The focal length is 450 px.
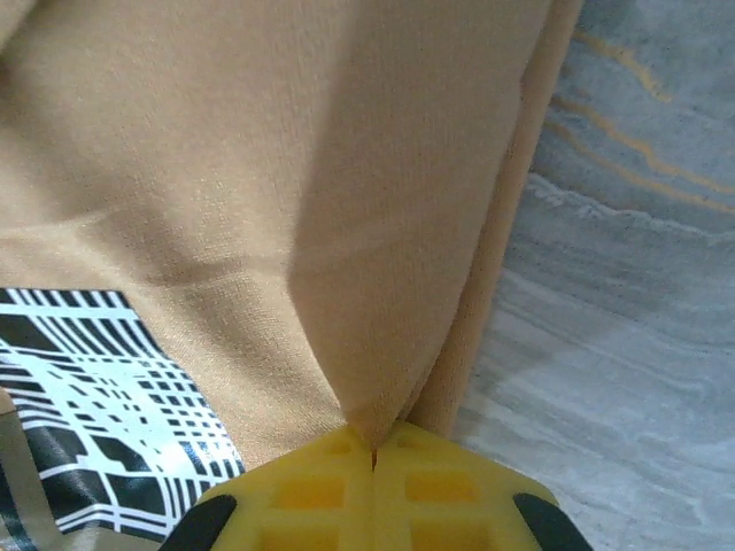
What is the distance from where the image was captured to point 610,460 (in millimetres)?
86

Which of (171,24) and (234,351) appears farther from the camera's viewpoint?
(234,351)

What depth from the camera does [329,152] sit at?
7.0 cm

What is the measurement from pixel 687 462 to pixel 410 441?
0.168 feet

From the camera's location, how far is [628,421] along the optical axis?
81mm

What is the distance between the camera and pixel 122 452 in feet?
0.345

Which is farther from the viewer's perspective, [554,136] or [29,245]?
[29,245]

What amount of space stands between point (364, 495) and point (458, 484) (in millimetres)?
16

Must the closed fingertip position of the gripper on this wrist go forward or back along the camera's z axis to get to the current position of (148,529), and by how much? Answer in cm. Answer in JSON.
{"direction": "forward", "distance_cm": 2.0}

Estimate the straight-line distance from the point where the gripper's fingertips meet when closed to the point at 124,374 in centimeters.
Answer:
5.5

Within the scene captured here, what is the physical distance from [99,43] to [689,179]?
9.0 cm

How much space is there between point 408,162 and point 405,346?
0.032 metres

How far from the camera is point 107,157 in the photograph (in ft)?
0.256

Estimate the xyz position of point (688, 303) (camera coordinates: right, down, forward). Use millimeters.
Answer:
(50, 4, 69)

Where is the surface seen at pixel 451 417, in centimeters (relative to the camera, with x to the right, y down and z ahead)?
(1.6, 2.8, 8.9)

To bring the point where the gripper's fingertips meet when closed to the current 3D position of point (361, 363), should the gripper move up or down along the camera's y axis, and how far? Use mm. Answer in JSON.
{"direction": "up", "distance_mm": 19}

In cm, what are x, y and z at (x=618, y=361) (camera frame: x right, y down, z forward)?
(4.3, 1.5, 7.7)

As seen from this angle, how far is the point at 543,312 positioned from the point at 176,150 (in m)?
0.068

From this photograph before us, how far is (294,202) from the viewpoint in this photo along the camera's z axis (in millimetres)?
74

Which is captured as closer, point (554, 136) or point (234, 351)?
point (554, 136)

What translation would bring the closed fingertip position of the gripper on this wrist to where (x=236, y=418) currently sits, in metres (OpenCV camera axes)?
(-0.029, -0.005, 0.001)

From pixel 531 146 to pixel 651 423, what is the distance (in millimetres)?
55

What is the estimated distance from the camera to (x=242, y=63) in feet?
0.220

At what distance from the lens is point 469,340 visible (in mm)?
81

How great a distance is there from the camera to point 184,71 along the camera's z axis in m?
0.070
